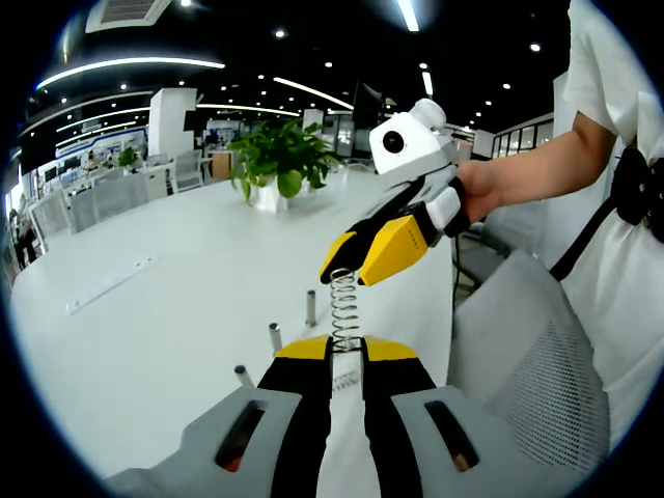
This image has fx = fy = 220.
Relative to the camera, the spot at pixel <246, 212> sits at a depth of 0.680 meters.
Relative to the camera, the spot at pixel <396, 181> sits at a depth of 0.209 meters.
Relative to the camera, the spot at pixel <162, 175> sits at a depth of 1.961 meters.
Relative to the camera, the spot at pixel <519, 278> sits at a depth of 0.224 meters.
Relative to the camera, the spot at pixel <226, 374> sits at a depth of 0.199 meters.
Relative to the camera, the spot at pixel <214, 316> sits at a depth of 0.274 meters.
